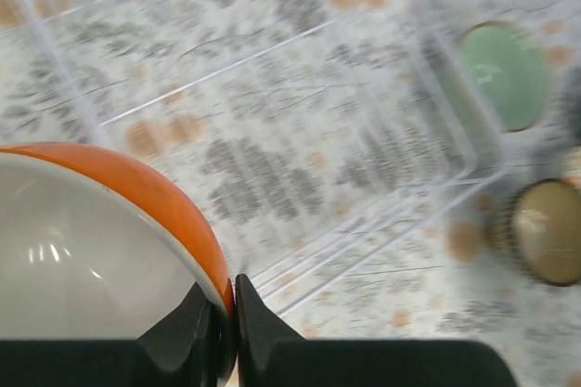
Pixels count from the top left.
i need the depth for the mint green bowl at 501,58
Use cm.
44.3 centimetres
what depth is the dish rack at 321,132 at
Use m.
0.431 metres
